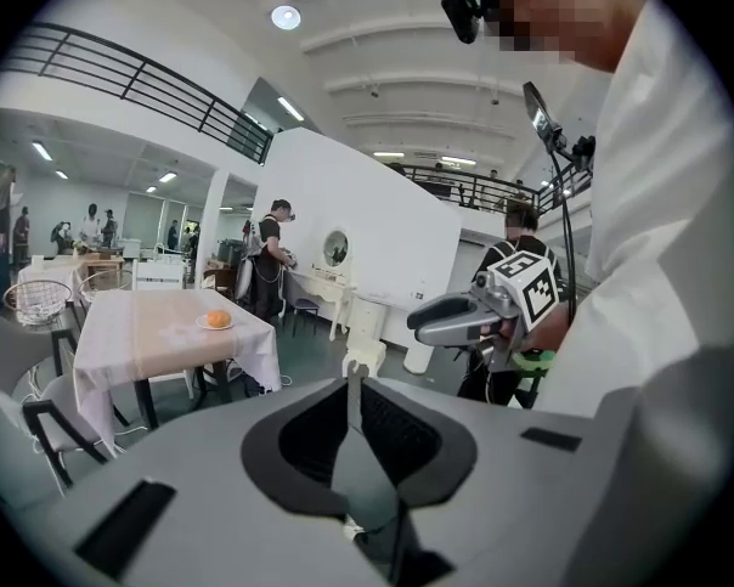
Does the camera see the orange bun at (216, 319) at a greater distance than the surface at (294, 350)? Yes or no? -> No.
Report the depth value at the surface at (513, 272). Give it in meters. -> The surface at (513, 272) has a depth from the camera of 0.205 meters.
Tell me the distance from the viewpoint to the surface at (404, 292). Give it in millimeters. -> The estimated depth of the surface at (404, 292) from the camera is 2561 millimeters.
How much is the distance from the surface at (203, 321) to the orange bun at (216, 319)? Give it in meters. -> The distance separating the surface at (203, 321) and the orange bun at (216, 319) is roughly 0.085 meters.
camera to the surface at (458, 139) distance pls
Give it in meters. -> From the lens, the surface at (458, 139) is about 4.855 meters away.
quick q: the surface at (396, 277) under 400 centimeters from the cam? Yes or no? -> Yes.
